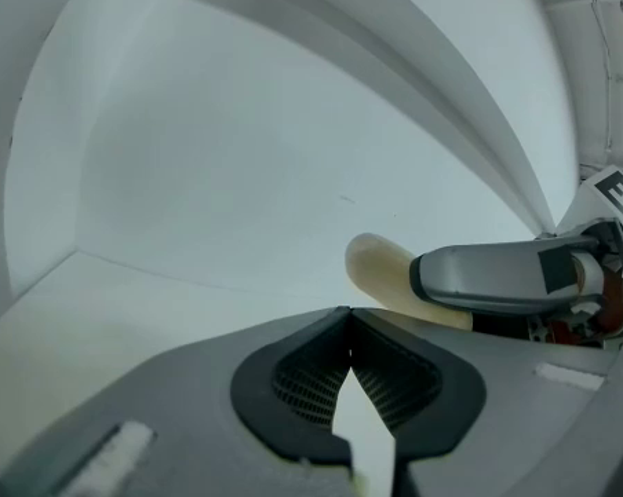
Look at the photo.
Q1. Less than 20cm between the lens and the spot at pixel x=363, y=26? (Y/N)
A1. N.

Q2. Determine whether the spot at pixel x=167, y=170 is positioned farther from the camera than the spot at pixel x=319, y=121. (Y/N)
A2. N.

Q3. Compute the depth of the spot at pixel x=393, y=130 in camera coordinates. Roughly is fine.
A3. 45cm.

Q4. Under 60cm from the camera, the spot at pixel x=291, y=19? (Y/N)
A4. Y.

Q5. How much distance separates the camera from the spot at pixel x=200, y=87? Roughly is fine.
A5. 30cm.

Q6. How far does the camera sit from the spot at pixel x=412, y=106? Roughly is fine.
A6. 44cm.

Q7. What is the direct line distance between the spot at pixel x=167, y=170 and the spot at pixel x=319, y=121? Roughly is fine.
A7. 32cm.

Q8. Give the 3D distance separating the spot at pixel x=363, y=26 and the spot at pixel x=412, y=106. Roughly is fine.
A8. 25cm.

